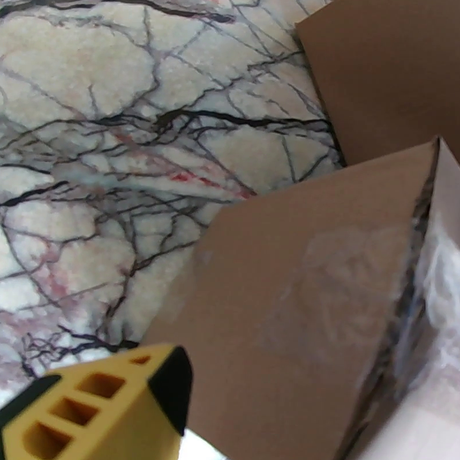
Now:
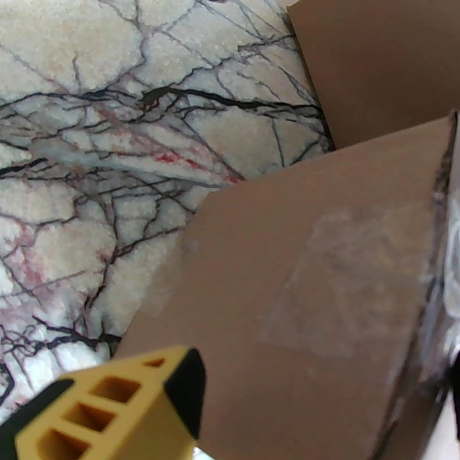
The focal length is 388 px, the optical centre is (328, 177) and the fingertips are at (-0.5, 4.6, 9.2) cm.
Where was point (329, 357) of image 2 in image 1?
[312, 363]
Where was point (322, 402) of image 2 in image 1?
[308, 402]
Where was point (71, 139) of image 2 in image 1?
[90, 163]
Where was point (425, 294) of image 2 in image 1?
[395, 310]
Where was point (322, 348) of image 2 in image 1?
[307, 354]
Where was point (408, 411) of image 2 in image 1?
[381, 413]
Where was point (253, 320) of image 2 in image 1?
[252, 327]
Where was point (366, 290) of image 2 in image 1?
[347, 305]
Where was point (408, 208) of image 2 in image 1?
[388, 232]
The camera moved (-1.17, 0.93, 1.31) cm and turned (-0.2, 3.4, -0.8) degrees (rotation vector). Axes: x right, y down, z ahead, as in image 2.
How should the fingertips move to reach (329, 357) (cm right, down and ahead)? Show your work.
Match in image 1: (312, 363)
Lens distortion: small
Corrected for the turn = (312, 363) rotated by (0.2, -3.4, 0.8) degrees = (286, 362)
Disparity in x = 286 - 329 = -43 px
Pixels from centre = 286 - 328 = -42 px
Depth = (focal length * move right - pixels from centre * move ahead) / disparity = (388 * (-1.17) - (-42) * 1.31) / (-43) = (-453.96 - (-55.02)) / (-43) = -398.94 / (-43) = 9.3 cm
Right of the camera ≈ 0.0 cm
Down from the camera ≈ 4.7 cm
Offset = (right, down, depth) - fingertips = (0.0, 4.7, 9.3) - (-0.5, 4.6, 9.2) = (0.5, 0.1, 0.1) cm
Would closing now pinch that exact spot? yes
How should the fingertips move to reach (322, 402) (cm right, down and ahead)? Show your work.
Match in image 1: (308, 402)
Lens distortion: too large to triangulate
Depth by eye ≈ 9.0 cm
Right of the camera ≈ -0.2 cm
Down from the camera ≈ 6.0 cm
Offset = (right, down, depth) - fingertips = (-0.2, 6.0, 9.0) - (-0.5, 4.6, 9.2) = (0.3, 1.4, -0.2) cm
Would closing now pinch that exact spot? maybe
